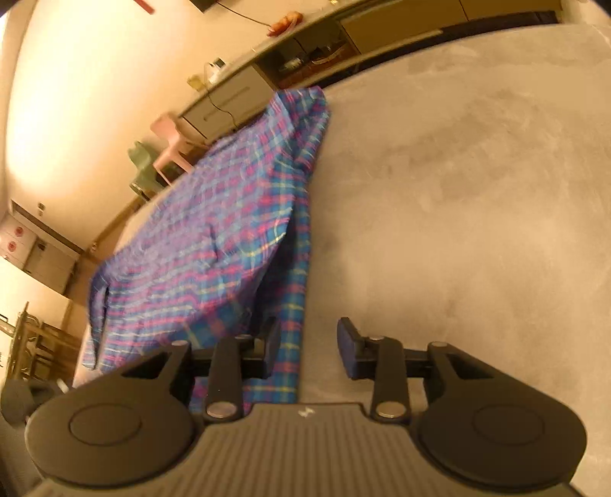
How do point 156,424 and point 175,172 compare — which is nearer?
point 156,424

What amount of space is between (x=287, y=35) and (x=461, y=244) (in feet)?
4.640

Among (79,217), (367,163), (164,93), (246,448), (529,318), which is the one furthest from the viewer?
(79,217)

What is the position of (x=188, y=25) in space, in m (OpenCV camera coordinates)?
(-0.709, -1.418, 1.196)

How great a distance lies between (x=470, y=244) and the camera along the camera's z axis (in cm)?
14.1

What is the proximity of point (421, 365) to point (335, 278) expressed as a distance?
0.370ft

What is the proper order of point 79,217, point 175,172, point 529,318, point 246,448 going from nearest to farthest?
1. point 246,448
2. point 529,318
3. point 175,172
4. point 79,217

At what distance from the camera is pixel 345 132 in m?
0.268

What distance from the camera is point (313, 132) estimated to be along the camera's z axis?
283 mm

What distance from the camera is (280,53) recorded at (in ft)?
4.279

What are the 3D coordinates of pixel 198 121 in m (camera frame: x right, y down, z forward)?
(-0.645, -0.835, 1.512)

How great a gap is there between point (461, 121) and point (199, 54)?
73.55 inches

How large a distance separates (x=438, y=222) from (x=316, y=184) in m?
0.125

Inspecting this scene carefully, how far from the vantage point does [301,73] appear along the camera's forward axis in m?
1.240

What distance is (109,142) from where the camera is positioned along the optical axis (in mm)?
2015

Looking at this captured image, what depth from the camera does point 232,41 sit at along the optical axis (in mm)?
1310

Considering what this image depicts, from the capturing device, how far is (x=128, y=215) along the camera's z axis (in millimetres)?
2795

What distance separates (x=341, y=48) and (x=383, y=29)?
249 mm

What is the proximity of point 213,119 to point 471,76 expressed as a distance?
1614 millimetres

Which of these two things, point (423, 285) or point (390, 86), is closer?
point (423, 285)

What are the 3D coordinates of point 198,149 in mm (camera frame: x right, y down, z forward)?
(-842, -859, 2030)

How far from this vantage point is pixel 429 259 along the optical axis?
15.4cm

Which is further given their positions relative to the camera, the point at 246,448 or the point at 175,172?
the point at 175,172
